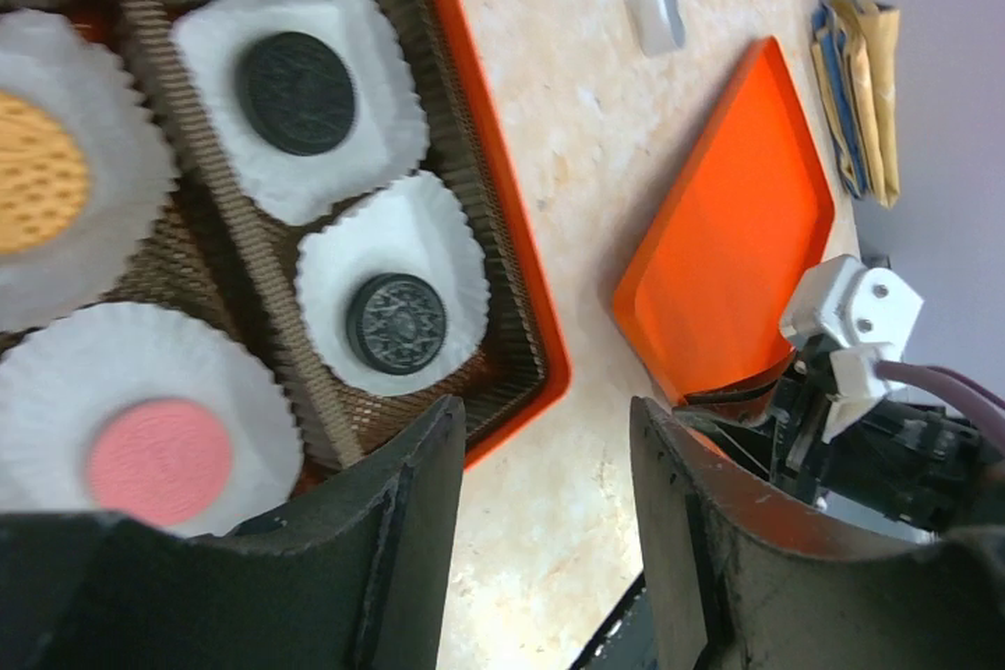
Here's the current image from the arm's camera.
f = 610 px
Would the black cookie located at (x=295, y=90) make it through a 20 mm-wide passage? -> No
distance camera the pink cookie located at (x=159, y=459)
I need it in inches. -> Estimated at 8.4 in.
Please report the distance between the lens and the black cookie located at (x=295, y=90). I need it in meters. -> Its depth is about 0.234 m.
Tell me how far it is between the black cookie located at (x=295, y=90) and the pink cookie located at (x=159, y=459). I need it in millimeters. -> Approximately 147 mm.
